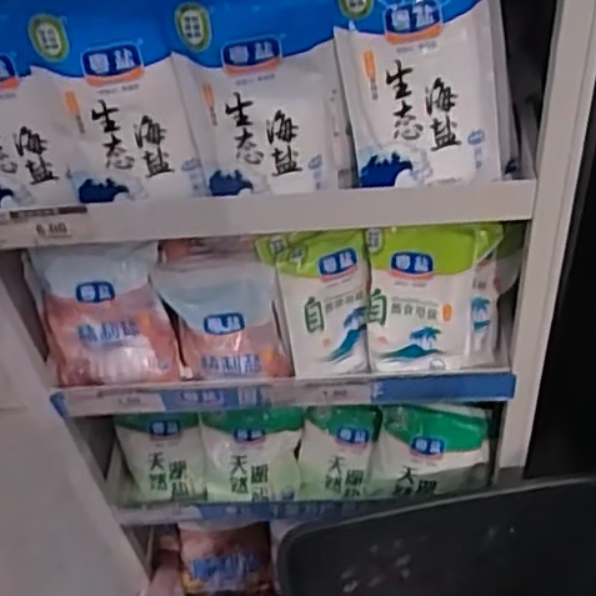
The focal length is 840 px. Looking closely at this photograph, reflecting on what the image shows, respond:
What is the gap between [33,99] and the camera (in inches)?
24.40

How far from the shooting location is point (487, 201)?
25.77 inches

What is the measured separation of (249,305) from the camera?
0.795 m

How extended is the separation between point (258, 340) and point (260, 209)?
0.179 meters

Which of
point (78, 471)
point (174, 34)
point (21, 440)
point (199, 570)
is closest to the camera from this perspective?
point (174, 34)

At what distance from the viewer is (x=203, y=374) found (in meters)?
0.827

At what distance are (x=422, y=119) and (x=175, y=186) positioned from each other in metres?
0.201

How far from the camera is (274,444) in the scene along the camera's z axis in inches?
39.49

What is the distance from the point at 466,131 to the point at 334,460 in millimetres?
476

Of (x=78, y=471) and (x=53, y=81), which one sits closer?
(x=53, y=81)

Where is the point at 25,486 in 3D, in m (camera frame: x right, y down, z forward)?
(-0.456, 0.316, 1.419)

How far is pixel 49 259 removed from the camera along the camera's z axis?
0.791m

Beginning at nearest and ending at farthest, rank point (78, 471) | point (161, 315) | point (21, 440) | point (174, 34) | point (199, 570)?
point (174, 34)
point (161, 315)
point (199, 570)
point (78, 471)
point (21, 440)

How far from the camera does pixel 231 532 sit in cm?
111.0

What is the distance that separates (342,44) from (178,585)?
788mm

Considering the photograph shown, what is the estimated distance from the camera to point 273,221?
0.672 metres

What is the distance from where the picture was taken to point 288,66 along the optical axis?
0.607 meters

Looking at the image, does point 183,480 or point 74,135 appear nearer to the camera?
point 74,135

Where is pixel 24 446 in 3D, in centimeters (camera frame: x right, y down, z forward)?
(-48.8, 26.6, 151.3)

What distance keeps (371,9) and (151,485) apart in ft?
2.115

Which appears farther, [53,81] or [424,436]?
[424,436]

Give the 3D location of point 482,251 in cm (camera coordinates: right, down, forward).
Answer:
(16.7, -4.1, 75.6)

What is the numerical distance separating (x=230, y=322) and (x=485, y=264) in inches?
9.76
